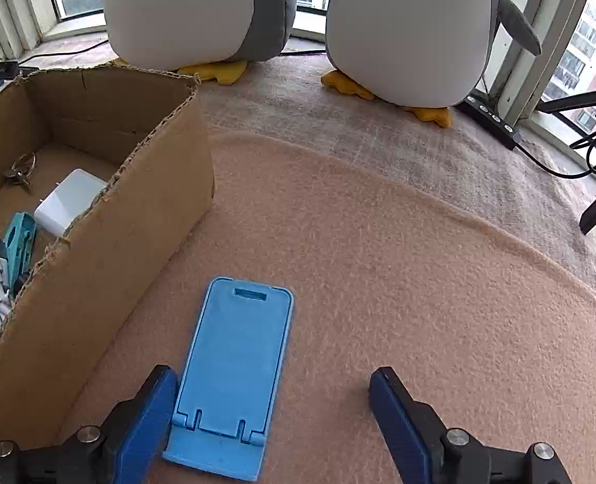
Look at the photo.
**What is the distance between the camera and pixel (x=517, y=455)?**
~59 mm.

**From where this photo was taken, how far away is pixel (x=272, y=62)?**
~256 mm.

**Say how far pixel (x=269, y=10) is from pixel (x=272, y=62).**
~60 mm.

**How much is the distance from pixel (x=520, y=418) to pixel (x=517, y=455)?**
~71 mm.

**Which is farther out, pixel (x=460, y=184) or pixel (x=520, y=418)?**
Pixel (x=460, y=184).

